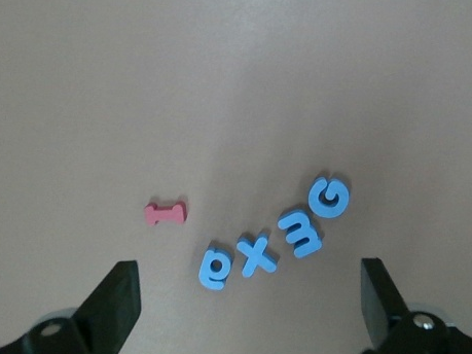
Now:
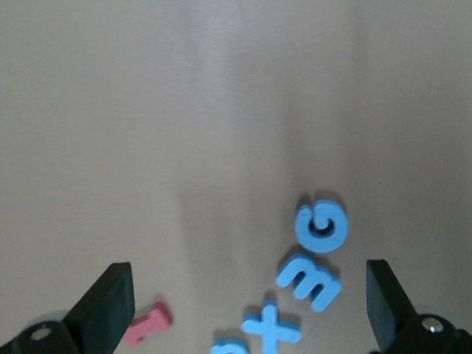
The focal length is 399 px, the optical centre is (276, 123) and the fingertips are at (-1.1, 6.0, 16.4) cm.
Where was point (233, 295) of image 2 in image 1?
[238, 221]
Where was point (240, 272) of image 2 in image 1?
[252, 205]
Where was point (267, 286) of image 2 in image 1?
[267, 224]
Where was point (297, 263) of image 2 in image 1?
[298, 216]
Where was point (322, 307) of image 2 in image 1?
[301, 255]
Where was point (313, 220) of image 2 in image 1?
[325, 190]
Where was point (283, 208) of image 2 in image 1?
[306, 173]
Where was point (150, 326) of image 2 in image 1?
[170, 215]
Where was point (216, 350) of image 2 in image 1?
[209, 253]
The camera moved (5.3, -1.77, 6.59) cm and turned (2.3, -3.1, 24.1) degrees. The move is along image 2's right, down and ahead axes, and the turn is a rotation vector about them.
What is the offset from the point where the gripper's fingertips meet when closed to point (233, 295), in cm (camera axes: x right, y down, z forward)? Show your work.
Same point in image 1: (238, 221)
Lens distortion: small
With the camera's turn undone = (238, 221) rotated by (-2.3, 3.1, -24.1) degrees = (306, 240)
Parallax in x = 306 - 233 = 73 px
Pixels from centre = 306 - 276 = 30 px
Depth = (focal length · move right - pixels from centre · move ahead) / parallax = (399 · 5.3 - 30 · 6.59) / 73 = (2114.7 - 197.7) / 73 = 1917 / 73 = 26.3 cm
Right of the camera = (x - centre x) · depth / focal length = (233 - 276) · 26.3 / 399 = -2.8 cm
Down from the camera = (y - centre y) · depth / focal length = (295 - 123) · 26.3 / 399 = 11.3 cm
From the fingertips = (right, down, depth) - fingertips = (-2.8, 11.3, 26.3) - (-1.1, 6.0, 16.4) = (-1.7, 5.3, 9.9) cm
Between the fingers? no
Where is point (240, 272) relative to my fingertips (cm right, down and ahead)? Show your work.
Same point in image 1: (252, 205)
Lens distortion: small
With the camera's turn undone = (252, 205) rotated by (-2.3, 3.1, -24.1) degrees = (312, 220)
Parallax in x = 312 - 240 = 72 px
Pixels from centre = 312 - 276 = 36 px
Depth = (focal length · move right - pixels from centre · move ahead) / parallax = (399 · 5.3 - 36 · 6.59) / 72 = (2114.7 - 237.24) / 72 = 1877.46 / 72 = 26.1 cm
Right of the camera = (x - centre x) · depth / focal length = (240 - 276) · 26.1 / 399 = -2.4 cm
Down from the camera = (y - centre y) · depth / focal length = (272 - 123) · 26.1 / 399 = 9.7 cm
From the fingertips = (right, down, depth) - fingertips = (-2.4, 9.7, 26.1) - (-1.1, 6.0, 16.4) = (-1.3, 3.7, 9.7) cm
Between the fingers? no
